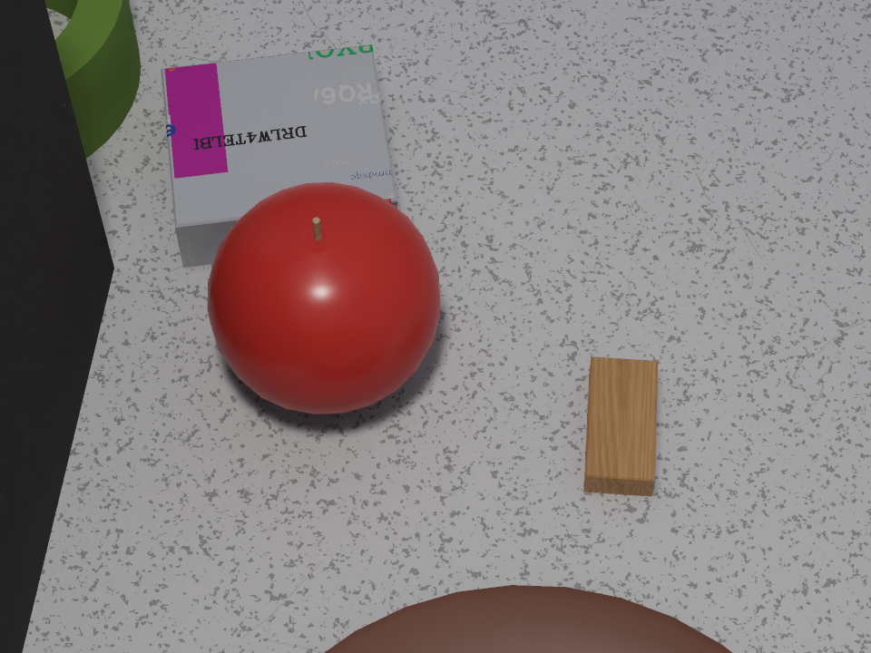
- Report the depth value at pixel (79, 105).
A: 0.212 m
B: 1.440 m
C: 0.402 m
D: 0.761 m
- D
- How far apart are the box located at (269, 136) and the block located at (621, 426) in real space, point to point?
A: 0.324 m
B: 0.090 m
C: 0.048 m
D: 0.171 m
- D
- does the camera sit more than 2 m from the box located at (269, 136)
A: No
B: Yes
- A
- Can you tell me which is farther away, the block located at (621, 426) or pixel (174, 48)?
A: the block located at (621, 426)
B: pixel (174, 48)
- B
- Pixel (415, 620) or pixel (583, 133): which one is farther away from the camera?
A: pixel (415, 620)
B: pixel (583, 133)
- B
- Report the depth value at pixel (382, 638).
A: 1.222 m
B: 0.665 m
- B
